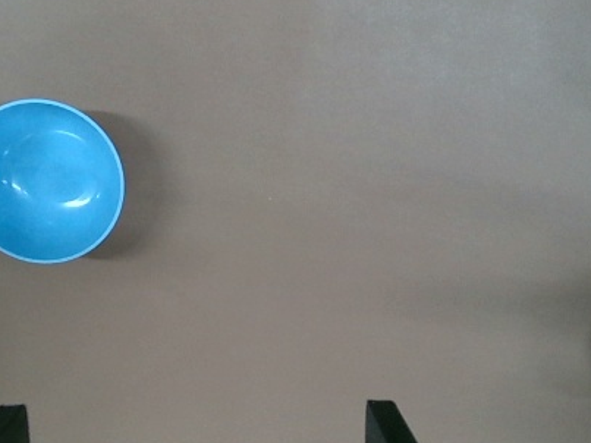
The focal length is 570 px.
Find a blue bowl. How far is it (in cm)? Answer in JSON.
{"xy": [38, 182], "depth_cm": 50.3}
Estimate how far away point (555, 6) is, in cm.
48.2
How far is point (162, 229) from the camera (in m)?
0.521
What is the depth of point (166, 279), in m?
0.532
